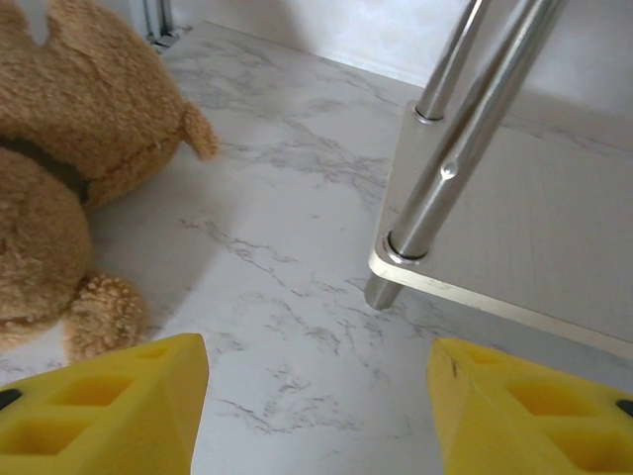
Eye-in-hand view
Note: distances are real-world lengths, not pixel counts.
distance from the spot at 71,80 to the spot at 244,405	9 in.
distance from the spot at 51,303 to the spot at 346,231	8 in.
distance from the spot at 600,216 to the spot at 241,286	11 in.
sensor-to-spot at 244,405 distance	9 in.
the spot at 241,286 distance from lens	11 in.
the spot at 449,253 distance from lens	10 in.
